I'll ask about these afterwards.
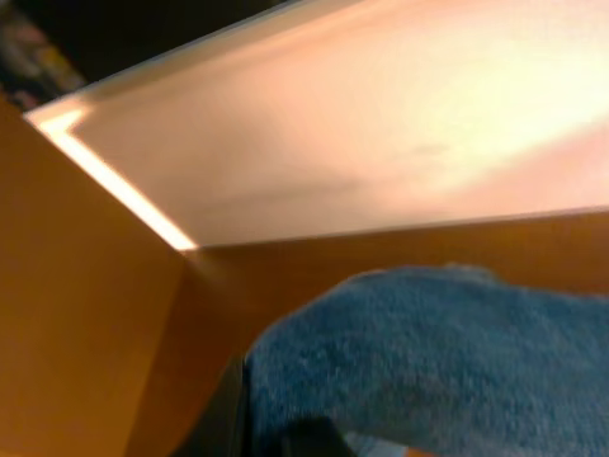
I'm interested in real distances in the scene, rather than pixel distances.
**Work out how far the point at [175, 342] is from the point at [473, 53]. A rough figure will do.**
Approximately 66cm.

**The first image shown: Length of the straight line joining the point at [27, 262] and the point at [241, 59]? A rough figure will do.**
That's roughly 41cm.

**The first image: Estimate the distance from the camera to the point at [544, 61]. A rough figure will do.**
Close to 43cm.

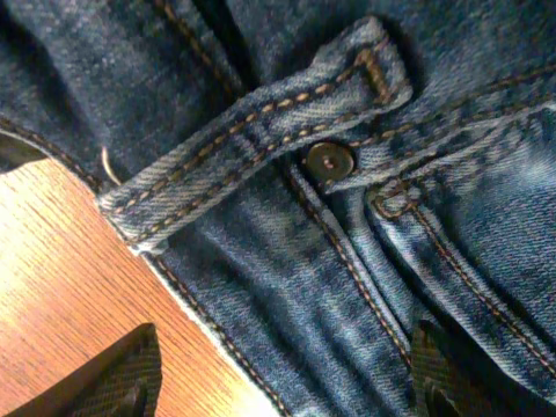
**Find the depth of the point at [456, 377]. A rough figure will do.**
Roughly 7cm from the viewpoint.

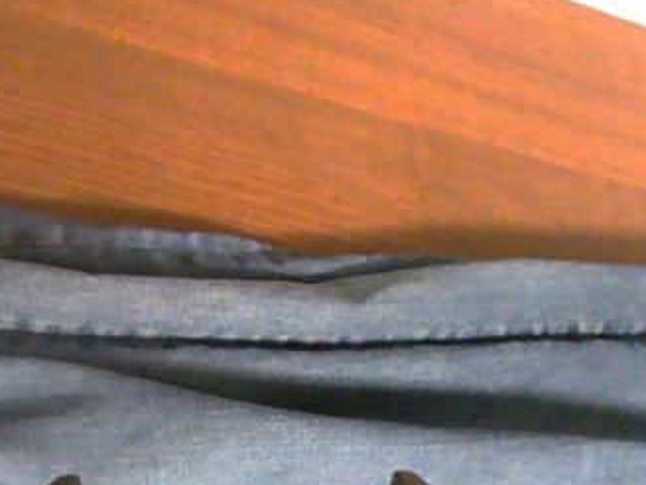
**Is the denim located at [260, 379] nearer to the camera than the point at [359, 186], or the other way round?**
The denim located at [260, 379], by the look of it.

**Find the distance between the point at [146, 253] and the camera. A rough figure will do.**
Roughly 33cm from the viewpoint.

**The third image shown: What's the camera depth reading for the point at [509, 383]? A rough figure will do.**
About 37cm from the camera.

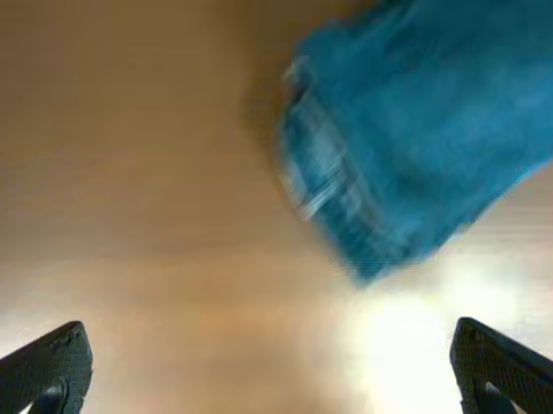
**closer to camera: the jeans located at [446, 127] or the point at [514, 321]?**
Looks like the jeans located at [446, 127].

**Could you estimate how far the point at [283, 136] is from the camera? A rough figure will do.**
33cm, roughly.

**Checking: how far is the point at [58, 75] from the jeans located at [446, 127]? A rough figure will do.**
roughly 31cm

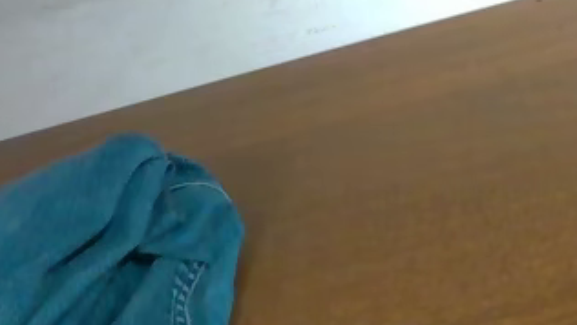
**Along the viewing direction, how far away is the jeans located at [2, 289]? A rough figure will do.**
Roughly 30cm.

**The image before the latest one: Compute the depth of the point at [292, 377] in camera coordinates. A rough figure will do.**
It's about 40cm away.

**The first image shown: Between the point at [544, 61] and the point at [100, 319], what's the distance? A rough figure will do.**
Straight line: 70cm.

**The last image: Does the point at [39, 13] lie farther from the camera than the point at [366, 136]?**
yes

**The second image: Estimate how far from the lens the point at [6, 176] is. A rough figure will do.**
It's roughly 12cm from the lens.

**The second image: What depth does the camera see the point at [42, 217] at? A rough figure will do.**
Its depth is about 12cm.

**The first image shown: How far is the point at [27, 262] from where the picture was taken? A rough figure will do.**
The camera is 55cm from the point at [27, 262].

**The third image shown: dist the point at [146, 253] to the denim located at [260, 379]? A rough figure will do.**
I'd say 9cm.

